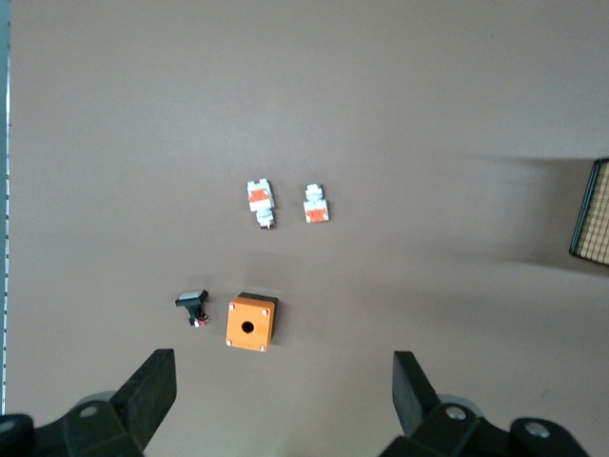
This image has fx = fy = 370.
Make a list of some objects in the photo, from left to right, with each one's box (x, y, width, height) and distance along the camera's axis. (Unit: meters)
black plastic part: [175, 289, 33, 38]; 0.673 m
orange box: [226, 292, 52, 60]; 0.640 m
white orange plastic connector: [247, 179, 27, 49]; 0.631 m
white orange plastic connector: [304, 184, 25, 39]; 0.616 m
black plastic part: [569, 158, 40, 107]; 0.586 m

